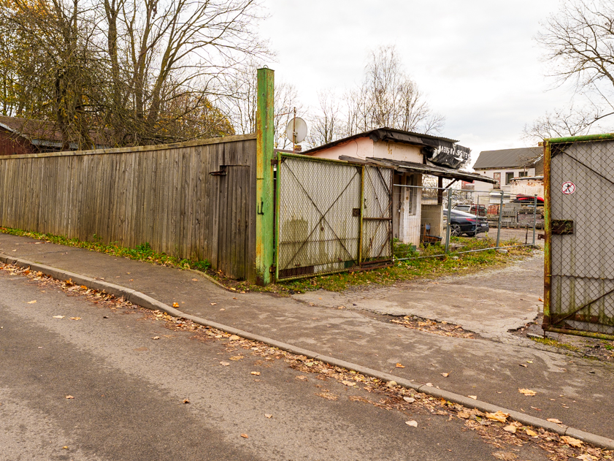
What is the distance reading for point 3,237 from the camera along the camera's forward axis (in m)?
13.2

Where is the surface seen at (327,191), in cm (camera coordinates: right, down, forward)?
(37, -79, 983)

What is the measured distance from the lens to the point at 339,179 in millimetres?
10156

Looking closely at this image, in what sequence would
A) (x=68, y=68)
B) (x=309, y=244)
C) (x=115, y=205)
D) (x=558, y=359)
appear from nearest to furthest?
(x=558, y=359), (x=309, y=244), (x=115, y=205), (x=68, y=68)

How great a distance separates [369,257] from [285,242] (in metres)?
3.07

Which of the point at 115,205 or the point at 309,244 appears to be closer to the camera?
the point at 309,244

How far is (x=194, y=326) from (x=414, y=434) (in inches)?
140

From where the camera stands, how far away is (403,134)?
56.0 ft

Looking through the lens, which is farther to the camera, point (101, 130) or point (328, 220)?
point (101, 130)

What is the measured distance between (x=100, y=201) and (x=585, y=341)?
10.4m

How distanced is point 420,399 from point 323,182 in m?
5.68

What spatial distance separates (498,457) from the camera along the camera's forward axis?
3621 millimetres

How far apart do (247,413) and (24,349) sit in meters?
2.76

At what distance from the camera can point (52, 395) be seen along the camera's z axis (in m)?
4.09

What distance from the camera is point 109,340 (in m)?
5.72

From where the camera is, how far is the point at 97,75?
1594cm

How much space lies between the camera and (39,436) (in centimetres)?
341

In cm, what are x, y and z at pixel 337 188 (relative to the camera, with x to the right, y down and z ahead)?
(58, -85, 1011)

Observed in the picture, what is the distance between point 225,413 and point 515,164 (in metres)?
78.7

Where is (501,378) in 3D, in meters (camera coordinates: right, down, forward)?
(1.86, 1.42, 5.07)

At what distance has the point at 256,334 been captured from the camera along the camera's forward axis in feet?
20.4

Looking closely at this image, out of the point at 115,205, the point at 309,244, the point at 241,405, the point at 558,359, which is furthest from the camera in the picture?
the point at 115,205
